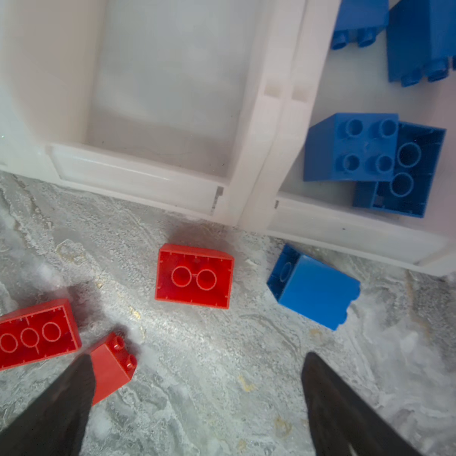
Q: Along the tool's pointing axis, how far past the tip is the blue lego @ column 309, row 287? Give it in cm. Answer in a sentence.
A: For the fingertips to be even with the blue lego @ column 309, row 287, the arm must advance 5.6 centimetres.
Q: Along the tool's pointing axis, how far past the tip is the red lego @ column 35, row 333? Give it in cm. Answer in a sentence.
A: For the fingertips to be even with the red lego @ column 35, row 333, the arm must advance 6.4 centimetres.
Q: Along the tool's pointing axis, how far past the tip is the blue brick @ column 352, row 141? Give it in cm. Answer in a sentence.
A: For the fingertips to be even with the blue brick @ column 352, row 141, the arm must advance 7.2 centimetres.
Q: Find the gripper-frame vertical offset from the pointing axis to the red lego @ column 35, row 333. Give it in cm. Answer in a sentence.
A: The up/down move of the end effector in its own frame that lines it up with the red lego @ column 35, row 333 is 5.5 centimetres down.
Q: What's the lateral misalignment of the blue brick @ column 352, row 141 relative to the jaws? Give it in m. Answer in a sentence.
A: The off-center distance of the blue brick @ column 352, row 141 from the gripper centerline is 0.082 metres right.
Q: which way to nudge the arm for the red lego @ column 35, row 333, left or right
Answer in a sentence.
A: To reach the red lego @ column 35, row 333, the hand has to go left.
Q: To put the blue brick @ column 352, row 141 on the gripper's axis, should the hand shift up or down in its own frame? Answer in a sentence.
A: To aim directly at the blue brick @ column 352, row 141, the end effector must shift, in its own frame, up.
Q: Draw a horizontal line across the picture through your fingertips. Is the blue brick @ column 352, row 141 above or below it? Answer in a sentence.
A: In the picture, the blue brick @ column 352, row 141 is above the fingertips.
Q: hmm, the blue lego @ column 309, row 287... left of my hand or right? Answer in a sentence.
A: In this image, the blue lego @ column 309, row 287 sits on the gripper's right.
